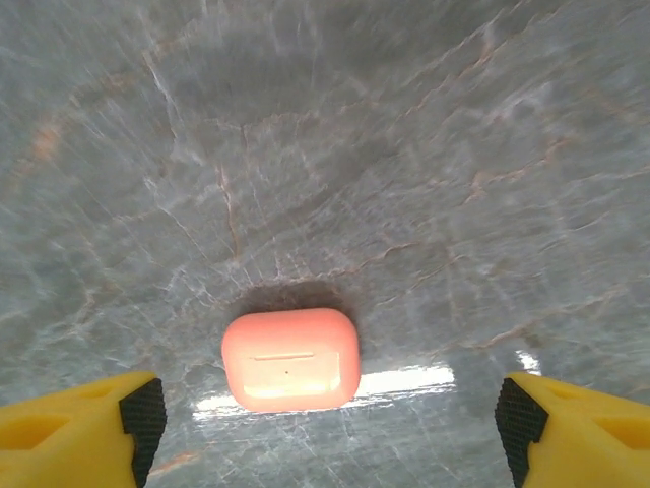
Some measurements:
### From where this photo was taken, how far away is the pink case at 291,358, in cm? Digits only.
16.6

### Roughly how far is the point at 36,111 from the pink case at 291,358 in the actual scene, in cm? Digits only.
15.9

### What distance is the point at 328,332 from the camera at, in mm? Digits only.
166

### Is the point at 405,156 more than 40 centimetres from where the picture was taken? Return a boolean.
False

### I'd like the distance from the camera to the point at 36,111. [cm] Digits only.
17.7

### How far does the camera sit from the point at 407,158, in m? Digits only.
0.166

